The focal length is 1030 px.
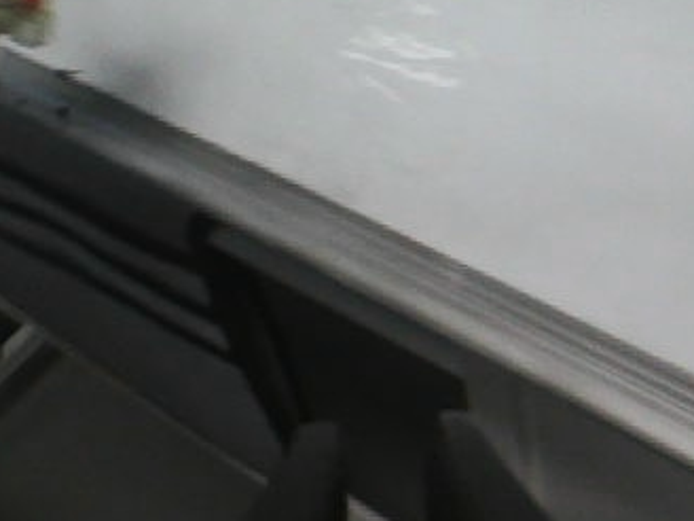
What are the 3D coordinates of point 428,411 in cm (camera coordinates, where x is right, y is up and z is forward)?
(3.4, -6.4, 43.9)

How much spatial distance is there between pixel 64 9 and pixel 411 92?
0.134 metres

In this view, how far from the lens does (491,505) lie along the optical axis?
9.2 centimetres

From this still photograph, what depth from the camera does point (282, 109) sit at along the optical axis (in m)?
0.293

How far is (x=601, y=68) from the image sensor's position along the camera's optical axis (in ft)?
0.780

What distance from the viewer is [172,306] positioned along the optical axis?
0.507m

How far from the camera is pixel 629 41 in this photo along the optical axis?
0.764 feet

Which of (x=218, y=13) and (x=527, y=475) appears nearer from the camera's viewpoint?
(x=218, y=13)

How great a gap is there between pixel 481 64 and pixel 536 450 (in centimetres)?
19.2

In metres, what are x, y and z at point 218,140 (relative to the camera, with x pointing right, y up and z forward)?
(-0.038, 0.036, 0.308)

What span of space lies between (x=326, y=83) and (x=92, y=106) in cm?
9.0

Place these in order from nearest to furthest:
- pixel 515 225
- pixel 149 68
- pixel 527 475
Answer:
pixel 515 225 → pixel 149 68 → pixel 527 475

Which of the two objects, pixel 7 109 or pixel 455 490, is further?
pixel 7 109

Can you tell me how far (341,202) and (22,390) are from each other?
1.134 metres

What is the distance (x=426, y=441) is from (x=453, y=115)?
0.241 metres

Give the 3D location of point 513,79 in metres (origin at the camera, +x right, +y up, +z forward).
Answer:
(0.041, 0.044, 0.251)

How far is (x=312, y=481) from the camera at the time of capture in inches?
3.78

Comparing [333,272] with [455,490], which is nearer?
[455,490]

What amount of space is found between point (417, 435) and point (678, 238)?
25.9cm

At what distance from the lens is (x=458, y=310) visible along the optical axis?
26.9cm

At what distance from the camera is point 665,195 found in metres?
0.232

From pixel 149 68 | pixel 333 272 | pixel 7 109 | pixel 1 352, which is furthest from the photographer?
pixel 1 352

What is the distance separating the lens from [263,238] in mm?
297
